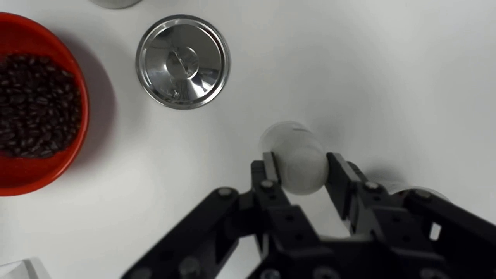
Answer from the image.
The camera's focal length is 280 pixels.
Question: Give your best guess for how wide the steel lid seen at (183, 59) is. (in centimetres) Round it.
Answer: ~10 centimetres

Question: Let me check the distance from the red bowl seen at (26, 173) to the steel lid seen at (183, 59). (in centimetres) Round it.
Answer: ~20 centimetres

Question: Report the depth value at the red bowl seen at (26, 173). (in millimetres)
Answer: ~286 millimetres

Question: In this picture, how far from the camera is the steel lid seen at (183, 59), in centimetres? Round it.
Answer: ~30 centimetres

